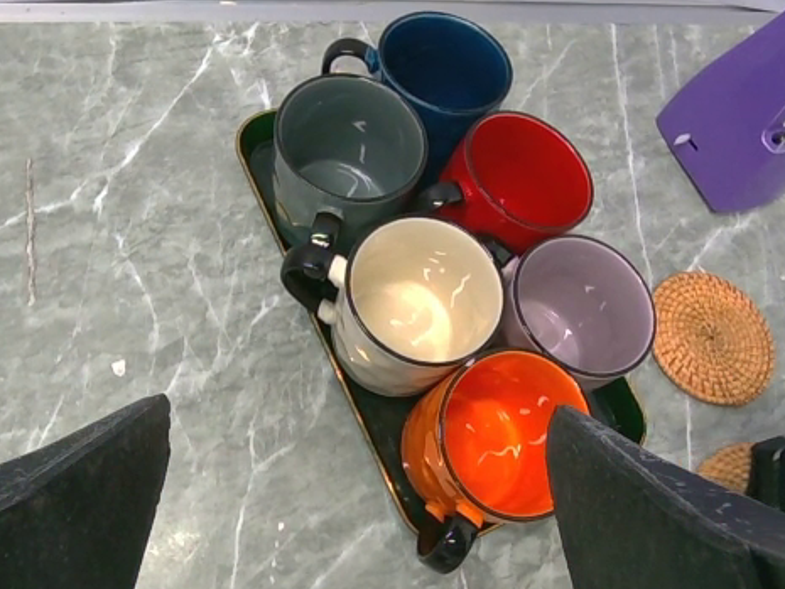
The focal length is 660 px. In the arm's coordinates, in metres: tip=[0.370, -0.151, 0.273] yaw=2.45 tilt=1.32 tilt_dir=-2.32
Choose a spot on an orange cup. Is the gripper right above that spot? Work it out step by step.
Orange cup: at (495, 436)
Where the gripper would land: (268, 552)
Error right in the picture ≈ 0.131 m
Error up in the picture ≈ 0.072 m
Picture right, in the arm's axes = (cos(yaw), sin(yaw)) = (cos(2.45), sin(2.45)) = (-0.770, 0.638)
Picture up, in the arm's axes = (-sin(yaw), cos(yaw)) = (-0.638, -0.770)
Move = error right · picture right + error up · picture up = 0.131 · (-0.770, 0.638) + 0.072 · (-0.638, -0.770) = (-0.147, 0.028) m
Target = tip + move = (0.370, -0.151) + (-0.147, 0.028) = (0.223, -0.123) m
Distance to move = √((-0.147)² + 0.028²) = 0.150 m
Lined up (within 0.02 m)? 0.150 ≥ 0.02, so no
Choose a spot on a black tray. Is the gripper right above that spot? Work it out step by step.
Black tray: at (255, 157)
Where the gripper would land: (268, 552)
Error right in the picture ≈ -0.033 m
Error up in the picture ≈ 0.261 m
Picture right, in the arm's axes = (cos(yaw), sin(yaw)) = (cos(2.45), sin(2.45)) = (-0.770, 0.638)
Picture up, in the arm's axes = (-sin(yaw), cos(yaw)) = (-0.638, -0.770)
Move = error right · picture right + error up · picture up = -0.033 · (-0.770, 0.638) + 0.261 · (-0.638, -0.770) = (-0.141, -0.222) m
Target = tip + move = (0.370, -0.151) + (-0.141, -0.222) = (0.229, -0.373) m
Distance to move = √((-0.141)² + (-0.222)²) = 0.263 m
Lined up (within 0.02 m)? 0.263 ≥ 0.02, so no
